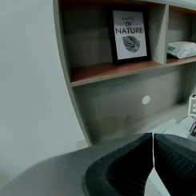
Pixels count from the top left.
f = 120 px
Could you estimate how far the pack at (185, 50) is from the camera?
37 cm

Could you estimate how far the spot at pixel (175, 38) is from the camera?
45 cm

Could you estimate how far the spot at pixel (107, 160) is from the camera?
8 cm

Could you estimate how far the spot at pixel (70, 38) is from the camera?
39 cm

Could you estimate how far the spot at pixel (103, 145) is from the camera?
10 cm

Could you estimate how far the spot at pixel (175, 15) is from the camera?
39 cm

